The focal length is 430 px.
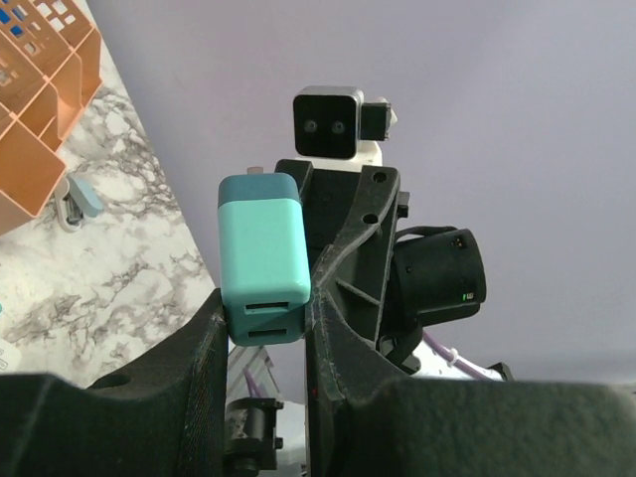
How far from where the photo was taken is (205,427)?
0.262 feet

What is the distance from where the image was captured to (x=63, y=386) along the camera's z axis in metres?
0.035

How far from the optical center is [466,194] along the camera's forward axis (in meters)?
0.748

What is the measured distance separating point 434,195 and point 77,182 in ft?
1.811

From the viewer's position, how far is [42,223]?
480mm

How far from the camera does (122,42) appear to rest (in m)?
0.761

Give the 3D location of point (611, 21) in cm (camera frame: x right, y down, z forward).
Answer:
(42.4, -31.5, 65.0)

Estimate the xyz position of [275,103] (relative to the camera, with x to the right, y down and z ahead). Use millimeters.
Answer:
(-74, -231, 739)

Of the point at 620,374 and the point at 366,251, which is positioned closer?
the point at 366,251

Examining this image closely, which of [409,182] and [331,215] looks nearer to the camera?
[331,215]

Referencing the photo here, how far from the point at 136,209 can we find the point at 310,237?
1.620ft

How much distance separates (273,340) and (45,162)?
0.406 meters

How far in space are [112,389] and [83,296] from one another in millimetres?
503

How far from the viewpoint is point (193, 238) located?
824 mm

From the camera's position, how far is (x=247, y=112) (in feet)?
2.465

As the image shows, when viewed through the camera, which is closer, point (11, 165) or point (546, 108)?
point (11, 165)

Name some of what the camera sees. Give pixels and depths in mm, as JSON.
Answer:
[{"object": "plug", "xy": [261, 249], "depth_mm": 126}]

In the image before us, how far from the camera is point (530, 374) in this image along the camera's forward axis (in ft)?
2.624
